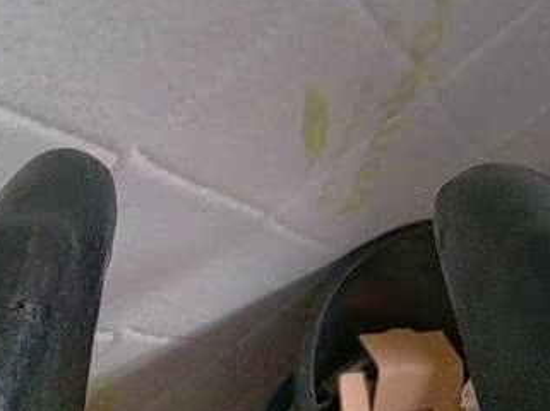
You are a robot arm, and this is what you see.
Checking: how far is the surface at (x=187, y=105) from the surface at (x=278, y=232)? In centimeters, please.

Approx. 13.6 cm.

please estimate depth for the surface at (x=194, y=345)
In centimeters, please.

Approx. 44.4 cm.

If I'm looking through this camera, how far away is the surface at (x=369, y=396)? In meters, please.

Approx. 0.499 m.

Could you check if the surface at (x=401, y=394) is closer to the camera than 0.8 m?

Yes.

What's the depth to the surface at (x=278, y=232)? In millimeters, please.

Approx. 368 mm.

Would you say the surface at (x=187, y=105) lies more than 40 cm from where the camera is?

No.

